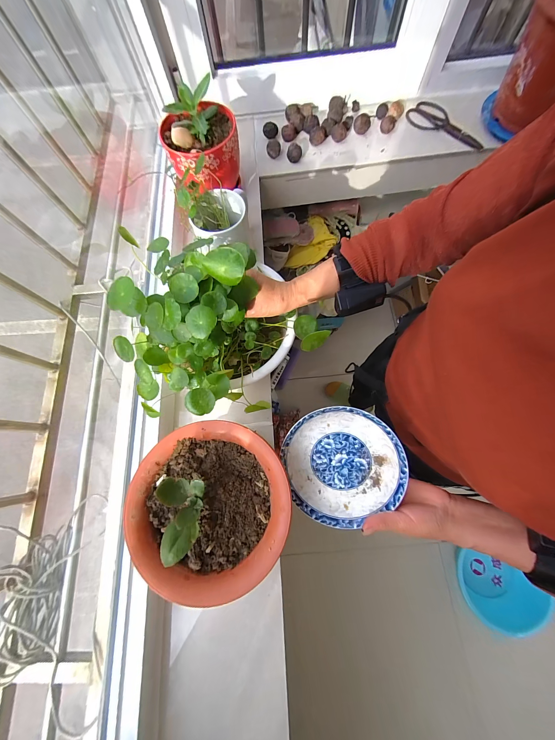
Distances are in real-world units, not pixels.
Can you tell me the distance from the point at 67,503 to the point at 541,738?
74.23 inches

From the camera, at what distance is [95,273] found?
61.7 centimetres

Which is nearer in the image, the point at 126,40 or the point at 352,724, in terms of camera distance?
the point at 126,40

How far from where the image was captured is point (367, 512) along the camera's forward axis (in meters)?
0.332

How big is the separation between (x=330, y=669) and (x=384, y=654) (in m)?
0.264

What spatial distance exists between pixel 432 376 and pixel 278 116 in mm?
790

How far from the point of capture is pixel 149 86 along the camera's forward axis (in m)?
0.592

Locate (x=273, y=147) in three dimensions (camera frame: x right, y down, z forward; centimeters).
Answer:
(-0.9, -51.7, 60.4)

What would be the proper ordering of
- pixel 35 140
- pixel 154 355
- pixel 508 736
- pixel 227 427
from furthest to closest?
pixel 508 736, pixel 35 140, pixel 154 355, pixel 227 427

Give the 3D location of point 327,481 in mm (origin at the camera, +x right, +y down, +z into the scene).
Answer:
(67, 150, 351)

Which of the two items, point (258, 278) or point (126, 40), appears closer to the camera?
point (258, 278)

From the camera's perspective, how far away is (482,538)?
0.966 feet

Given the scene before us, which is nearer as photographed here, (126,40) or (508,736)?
(126,40)

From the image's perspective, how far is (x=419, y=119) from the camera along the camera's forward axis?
0.628m

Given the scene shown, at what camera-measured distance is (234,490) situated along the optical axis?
322 millimetres

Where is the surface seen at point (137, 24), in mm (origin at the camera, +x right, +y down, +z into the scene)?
(-273, -674, 508)

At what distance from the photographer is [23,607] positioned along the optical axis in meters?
0.416

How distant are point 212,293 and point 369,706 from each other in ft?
5.795

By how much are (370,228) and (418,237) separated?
0.210 feet

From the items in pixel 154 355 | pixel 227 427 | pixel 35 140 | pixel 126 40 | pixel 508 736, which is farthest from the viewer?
pixel 508 736

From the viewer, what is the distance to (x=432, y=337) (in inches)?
10.83

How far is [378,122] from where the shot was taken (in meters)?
0.627

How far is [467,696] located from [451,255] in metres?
1.786
